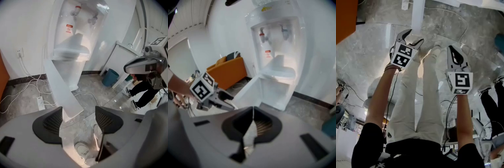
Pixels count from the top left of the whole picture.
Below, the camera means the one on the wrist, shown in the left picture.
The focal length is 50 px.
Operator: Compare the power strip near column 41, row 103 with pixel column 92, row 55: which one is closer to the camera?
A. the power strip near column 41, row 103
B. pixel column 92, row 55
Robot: A. the power strip near column 41, row 103
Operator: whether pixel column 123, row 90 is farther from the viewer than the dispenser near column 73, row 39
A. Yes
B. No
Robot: A. Yes
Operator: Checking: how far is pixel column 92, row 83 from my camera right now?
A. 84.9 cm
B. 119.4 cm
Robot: A. 84.9 cm
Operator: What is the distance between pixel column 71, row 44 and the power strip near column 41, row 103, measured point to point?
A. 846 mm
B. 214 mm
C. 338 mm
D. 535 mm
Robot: D. 535 mm
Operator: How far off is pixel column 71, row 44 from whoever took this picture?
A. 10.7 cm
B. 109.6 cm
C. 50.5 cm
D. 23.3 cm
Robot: D. 23.3 cm
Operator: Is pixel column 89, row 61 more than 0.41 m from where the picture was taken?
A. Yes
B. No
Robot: A. Yes
